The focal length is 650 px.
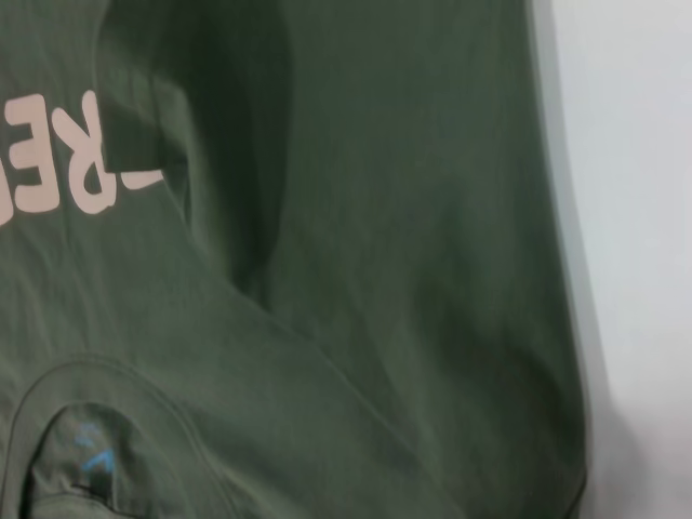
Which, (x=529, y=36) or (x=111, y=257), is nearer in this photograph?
(x=529, y=36)

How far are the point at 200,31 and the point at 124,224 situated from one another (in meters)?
0.10

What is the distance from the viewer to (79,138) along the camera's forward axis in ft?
0.95

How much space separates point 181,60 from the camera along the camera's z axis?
20.8 cm

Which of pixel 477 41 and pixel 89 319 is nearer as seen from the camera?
pixel 477 41

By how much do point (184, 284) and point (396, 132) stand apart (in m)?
0.12

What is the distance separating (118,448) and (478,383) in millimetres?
186

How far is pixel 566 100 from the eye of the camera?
177 mm

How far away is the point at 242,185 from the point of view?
0.23m

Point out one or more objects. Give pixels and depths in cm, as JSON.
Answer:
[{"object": "shirt", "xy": [380, 216], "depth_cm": 20.8}]

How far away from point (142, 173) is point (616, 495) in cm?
20.8

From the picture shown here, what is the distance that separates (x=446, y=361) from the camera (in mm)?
200

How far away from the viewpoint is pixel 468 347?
197mm

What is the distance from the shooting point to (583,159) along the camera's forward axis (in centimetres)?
17.7

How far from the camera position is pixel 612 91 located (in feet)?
0.56

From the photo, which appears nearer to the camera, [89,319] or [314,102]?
[314,102]

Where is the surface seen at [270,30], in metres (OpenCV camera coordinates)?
(-0.028, -0.078, 0.223)

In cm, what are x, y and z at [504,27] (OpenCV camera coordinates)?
(4.2, -6.5, 18.3)
